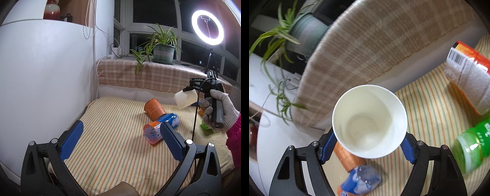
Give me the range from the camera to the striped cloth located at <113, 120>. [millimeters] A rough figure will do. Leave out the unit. 341
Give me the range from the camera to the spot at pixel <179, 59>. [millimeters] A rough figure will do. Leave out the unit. 937
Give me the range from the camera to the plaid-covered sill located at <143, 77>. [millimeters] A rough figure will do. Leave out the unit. 440
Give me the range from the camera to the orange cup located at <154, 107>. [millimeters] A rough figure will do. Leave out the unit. 324
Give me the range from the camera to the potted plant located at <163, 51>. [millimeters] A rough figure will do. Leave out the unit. 437
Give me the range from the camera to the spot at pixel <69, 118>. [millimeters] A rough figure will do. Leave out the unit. 342
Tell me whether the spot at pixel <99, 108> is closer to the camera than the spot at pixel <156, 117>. No.
